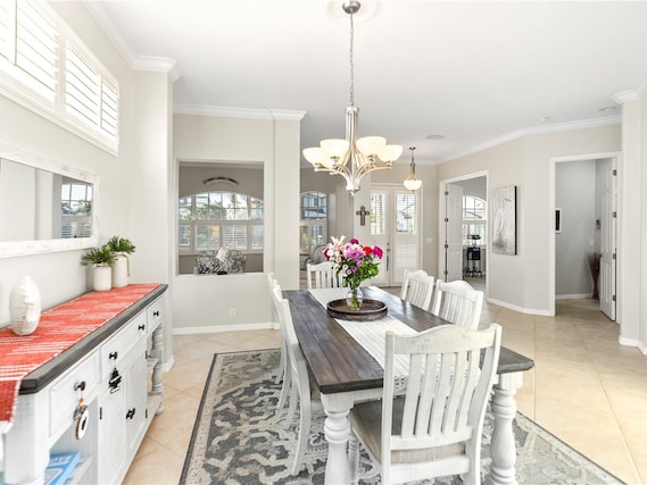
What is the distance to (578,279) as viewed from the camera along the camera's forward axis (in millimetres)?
6463

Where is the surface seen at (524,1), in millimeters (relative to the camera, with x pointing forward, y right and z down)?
(2260, 1349, -1616)

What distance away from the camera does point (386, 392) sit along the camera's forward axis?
124 centimetres

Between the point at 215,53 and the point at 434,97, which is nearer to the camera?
the point at 215,53

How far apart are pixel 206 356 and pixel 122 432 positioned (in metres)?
1.89

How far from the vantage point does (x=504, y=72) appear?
10.8 ft

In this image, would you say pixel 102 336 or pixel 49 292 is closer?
pixel 102 336

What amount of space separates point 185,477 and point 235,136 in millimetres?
3595

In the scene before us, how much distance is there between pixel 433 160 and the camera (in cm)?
745

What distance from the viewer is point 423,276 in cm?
287

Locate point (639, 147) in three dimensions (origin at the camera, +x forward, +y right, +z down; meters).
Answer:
(3.61, 3.39, -1.03)

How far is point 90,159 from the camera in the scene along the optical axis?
87.8 inches

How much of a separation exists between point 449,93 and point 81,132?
11.6 ft

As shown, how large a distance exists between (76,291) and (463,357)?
2183 mm

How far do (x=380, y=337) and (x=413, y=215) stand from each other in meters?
6.13

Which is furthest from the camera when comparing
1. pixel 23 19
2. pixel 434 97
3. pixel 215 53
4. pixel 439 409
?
pixel 434 97

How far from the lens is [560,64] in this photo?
3127 millimetres

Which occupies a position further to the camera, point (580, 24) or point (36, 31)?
point (580, 24)

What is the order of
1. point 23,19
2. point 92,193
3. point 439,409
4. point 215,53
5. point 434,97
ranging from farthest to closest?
point 434,97 > point 215,53 > point 92,193 > point 23,19 > point 439,409

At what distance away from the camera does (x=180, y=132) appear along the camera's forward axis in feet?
13.6

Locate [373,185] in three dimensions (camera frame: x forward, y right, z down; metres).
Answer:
(7.38, 1.09, -1.24)

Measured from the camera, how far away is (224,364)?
329cm

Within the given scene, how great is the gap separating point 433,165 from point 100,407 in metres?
7.49
